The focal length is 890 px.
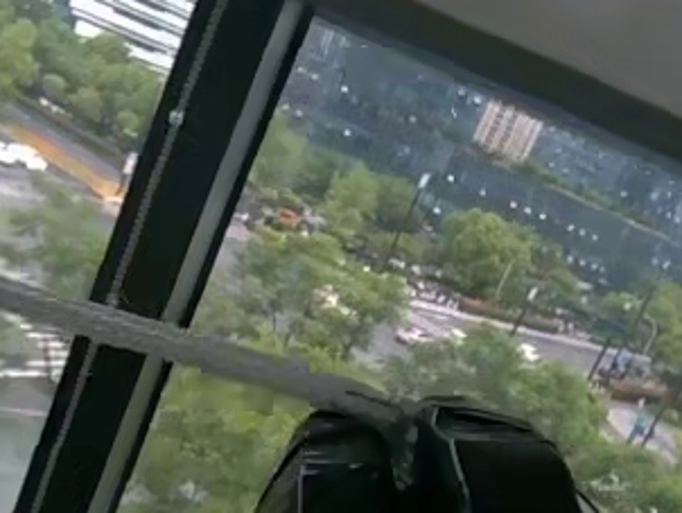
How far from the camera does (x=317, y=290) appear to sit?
0.774m

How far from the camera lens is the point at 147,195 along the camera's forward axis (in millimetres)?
571

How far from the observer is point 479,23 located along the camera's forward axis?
19.75 inches

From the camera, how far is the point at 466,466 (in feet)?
0.243

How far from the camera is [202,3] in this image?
0.542 m

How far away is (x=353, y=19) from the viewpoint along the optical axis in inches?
20.48

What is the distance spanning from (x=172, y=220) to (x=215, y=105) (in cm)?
8.3

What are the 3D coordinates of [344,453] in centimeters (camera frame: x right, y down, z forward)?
(0.0, 1.8, 8.1)

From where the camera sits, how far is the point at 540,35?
49.8 centimetres

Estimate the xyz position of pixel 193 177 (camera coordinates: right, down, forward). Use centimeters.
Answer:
(-9.5, -4.9, 57.1)

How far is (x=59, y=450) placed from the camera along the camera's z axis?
0.732 m

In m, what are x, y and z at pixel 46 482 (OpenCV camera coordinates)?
(-0.252, 0.191, 0.739)

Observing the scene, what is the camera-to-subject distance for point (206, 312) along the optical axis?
2.531 feet
